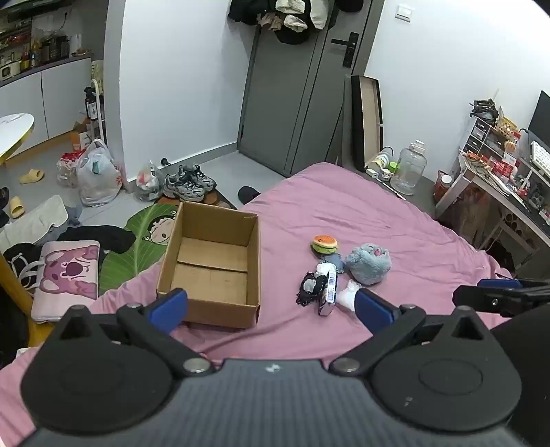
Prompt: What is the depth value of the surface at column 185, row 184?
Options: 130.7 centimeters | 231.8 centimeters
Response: 130.7 centimeters

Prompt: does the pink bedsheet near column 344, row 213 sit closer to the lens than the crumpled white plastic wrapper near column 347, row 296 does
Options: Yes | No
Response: No

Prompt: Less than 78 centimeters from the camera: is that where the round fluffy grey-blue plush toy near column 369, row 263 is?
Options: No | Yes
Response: Yes

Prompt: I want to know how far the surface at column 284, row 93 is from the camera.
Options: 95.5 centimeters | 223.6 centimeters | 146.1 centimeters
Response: 146.1 centimeters

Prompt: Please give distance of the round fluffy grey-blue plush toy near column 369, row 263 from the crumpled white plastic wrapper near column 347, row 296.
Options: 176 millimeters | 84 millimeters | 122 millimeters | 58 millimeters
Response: 84 millimeters

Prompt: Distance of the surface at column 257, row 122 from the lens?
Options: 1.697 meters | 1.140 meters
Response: 1.697 meters

